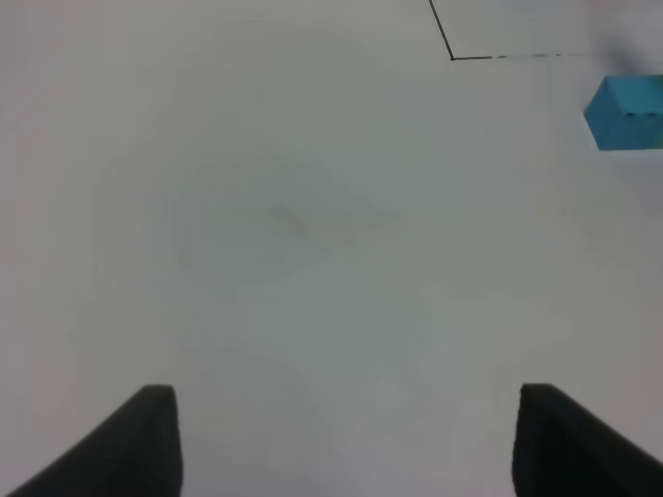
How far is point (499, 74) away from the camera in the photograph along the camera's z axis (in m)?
0.517

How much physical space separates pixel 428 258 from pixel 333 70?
187 millimetres

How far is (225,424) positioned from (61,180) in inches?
8.24

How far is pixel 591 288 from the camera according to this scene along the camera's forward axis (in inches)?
16.11

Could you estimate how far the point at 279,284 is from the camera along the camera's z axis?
39.9 cm

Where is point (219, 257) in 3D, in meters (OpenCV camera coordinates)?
(-0.072, 0.008, 0.407)

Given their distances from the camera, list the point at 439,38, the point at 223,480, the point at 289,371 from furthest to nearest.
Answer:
the point at 439,38 → the point at 289,371 → the point at 223,480

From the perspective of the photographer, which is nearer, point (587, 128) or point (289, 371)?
point (289, 371)

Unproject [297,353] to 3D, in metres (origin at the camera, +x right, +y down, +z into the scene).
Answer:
(-0.019, 0.064, 0.373)

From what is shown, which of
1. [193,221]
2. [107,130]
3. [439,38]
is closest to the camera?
[193,221]

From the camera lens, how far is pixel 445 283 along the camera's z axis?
406mm

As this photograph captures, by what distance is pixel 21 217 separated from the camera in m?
0.416

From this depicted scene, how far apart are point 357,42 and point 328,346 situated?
277 mm

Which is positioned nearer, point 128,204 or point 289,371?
point 289,371

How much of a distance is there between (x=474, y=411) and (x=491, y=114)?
240 millimetres

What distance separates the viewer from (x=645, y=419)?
1.190 ft

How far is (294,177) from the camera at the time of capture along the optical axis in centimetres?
44.7

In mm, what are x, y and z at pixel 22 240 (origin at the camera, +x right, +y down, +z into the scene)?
(-197, -3, 407)

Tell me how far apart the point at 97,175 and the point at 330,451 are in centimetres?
24.7

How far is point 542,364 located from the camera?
37.8 cm

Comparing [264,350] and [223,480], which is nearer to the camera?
[223,480]

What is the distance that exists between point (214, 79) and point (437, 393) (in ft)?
0.971

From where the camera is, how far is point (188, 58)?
0.508m
